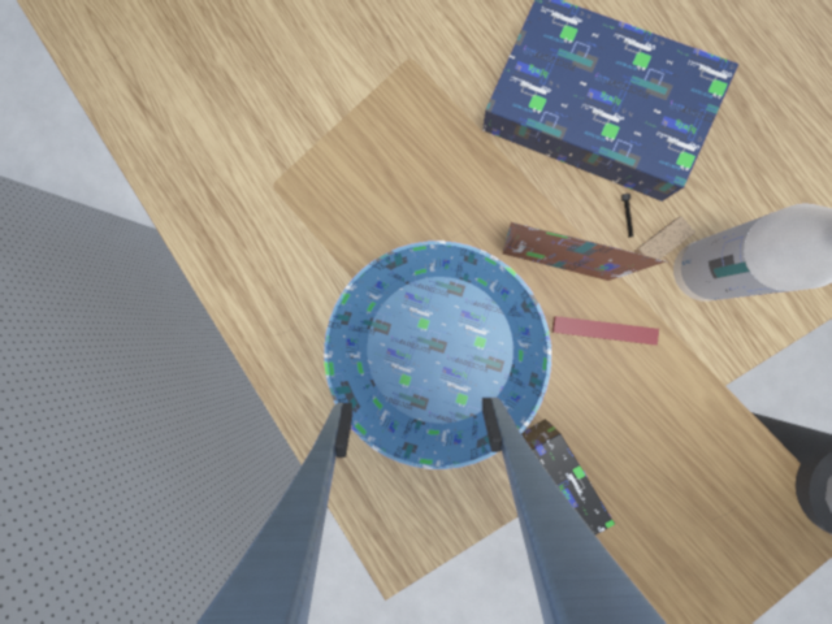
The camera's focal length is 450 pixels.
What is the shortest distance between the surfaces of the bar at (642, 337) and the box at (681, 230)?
Roughly 59 mm.
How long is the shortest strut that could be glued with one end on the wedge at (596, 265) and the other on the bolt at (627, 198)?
Roughly 14 mm.
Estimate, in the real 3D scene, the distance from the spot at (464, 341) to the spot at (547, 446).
Roughly 127 mm.
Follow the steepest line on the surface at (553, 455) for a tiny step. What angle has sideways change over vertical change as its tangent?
Roughly 90°.
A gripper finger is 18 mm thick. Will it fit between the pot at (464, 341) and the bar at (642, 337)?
Yes.
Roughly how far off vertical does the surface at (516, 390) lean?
Roughly 12°.
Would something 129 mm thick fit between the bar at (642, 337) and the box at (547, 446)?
No.
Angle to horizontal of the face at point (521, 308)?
Roughly 79°.
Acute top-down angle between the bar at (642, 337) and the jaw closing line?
Roughly 9°.
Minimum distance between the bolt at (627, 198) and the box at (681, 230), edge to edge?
Roughly 11 mm.
